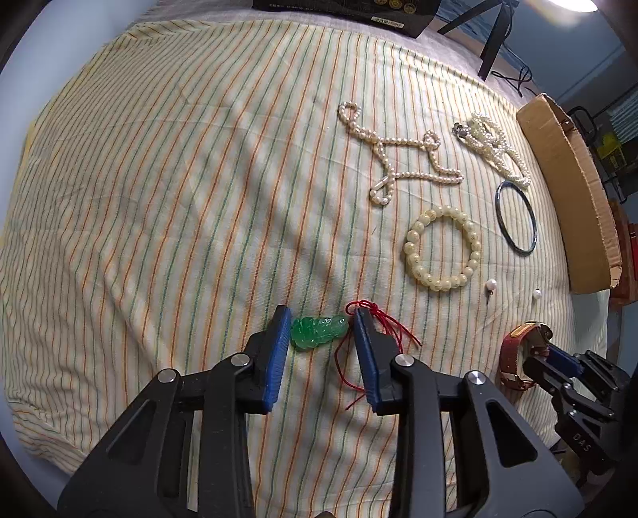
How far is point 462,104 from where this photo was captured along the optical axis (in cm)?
19.4

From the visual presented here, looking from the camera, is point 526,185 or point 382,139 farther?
point 526,185

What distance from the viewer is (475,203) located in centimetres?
16.2

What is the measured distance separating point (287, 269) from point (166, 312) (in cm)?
7.0

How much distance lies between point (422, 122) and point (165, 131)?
7.70 inches

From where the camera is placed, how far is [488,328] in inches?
5.63

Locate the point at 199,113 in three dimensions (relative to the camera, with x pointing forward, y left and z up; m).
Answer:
(0.134, 0.082, 0.094)

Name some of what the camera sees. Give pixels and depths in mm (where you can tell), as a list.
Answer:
- green jade pendant (318, 331): 122 mm
- striped cloth (159, 179): 121 mm
- red cord (375, 309)

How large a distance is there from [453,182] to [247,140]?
14.8cm

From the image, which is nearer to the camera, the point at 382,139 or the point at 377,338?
the point at 377,338

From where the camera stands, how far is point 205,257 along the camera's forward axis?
0.390ft

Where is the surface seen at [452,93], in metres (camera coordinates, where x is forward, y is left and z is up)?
(0.196, -0.143, 0.171)

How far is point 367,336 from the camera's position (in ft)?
0.290

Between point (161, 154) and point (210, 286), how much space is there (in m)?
0.092

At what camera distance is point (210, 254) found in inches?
4.71

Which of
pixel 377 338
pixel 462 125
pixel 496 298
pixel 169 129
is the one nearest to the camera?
pixel 377 338

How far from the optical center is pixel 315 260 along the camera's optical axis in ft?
0.427

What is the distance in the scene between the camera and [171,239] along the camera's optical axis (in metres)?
0.116
